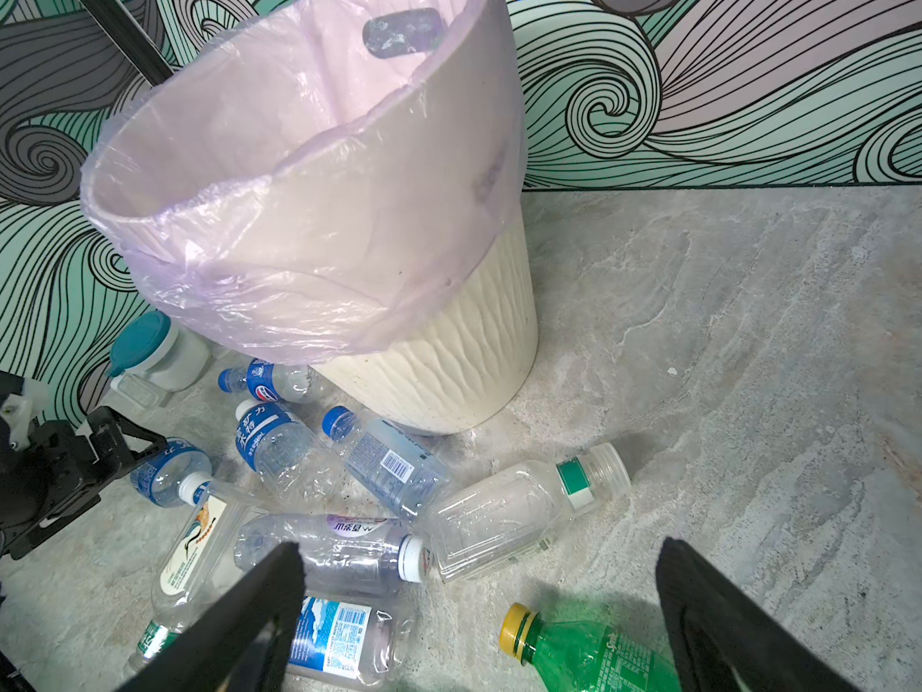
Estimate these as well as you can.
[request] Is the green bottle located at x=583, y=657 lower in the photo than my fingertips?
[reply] yes
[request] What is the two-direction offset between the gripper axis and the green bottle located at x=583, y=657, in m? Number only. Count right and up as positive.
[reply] (0.068, -0.191)
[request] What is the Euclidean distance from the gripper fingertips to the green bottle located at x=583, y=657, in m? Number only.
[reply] 0.216
